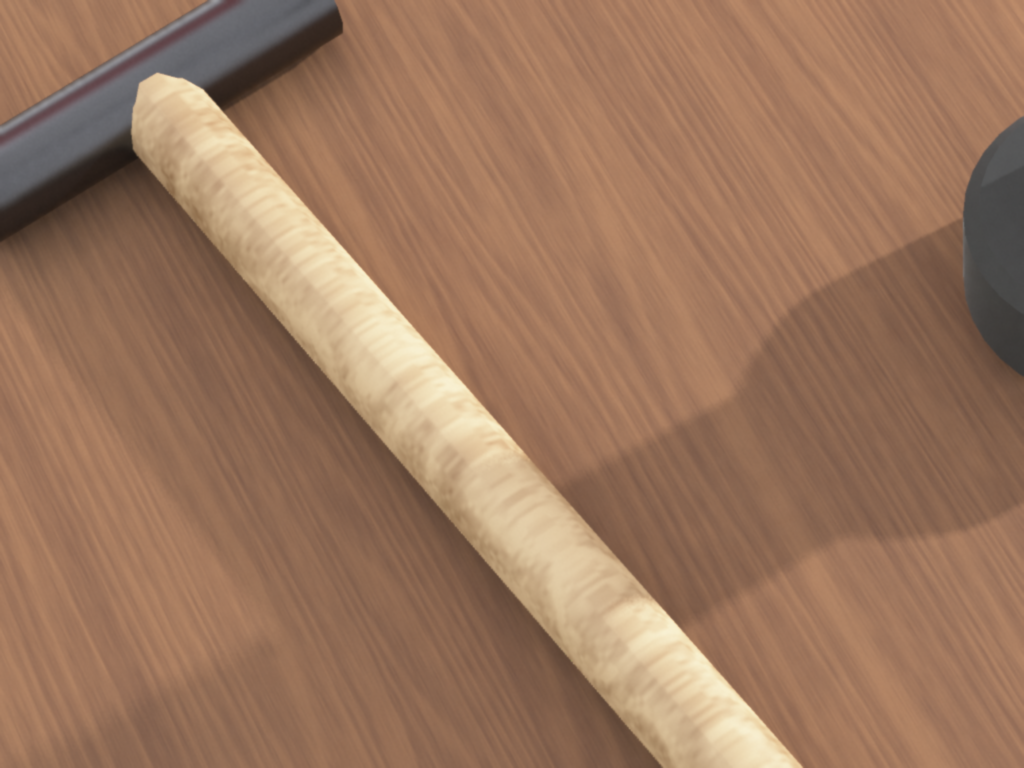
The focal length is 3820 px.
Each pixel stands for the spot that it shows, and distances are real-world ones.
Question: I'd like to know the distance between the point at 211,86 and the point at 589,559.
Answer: I'd say 7.4 inches.

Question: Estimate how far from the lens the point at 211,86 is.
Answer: Maybe 40.1 inches.

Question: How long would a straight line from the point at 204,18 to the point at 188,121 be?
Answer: Best guess: 1.3 inches.

